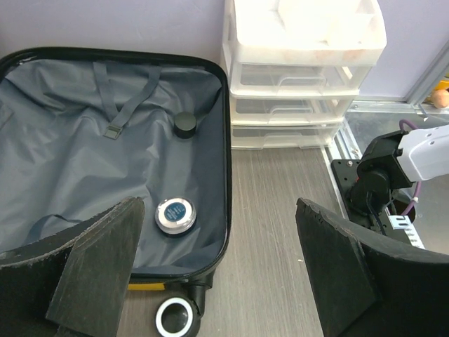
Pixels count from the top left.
> Turn the image a quarter turn anticlockwise: which of the black wheel at (178, 319) or the luggage at (89, 140) is then nearer the right-hand edge?
the black wheel
> Moving straight at a fixed speed, which of the small black round cap at (184, 128) or the black wheel at (178, 319) would take the camera fewer seconds to touch?
the black wheel
> If a cover slid in from the right edge of the image, would the small black round cap at (184, 128) be hidden after or before the luggage at (89, 140)?
before
> Going sideways from the right border of the picture to the luggage at (89, 140), would the path cross the small black round cap at (184, 128)'s horizontal position?
yes
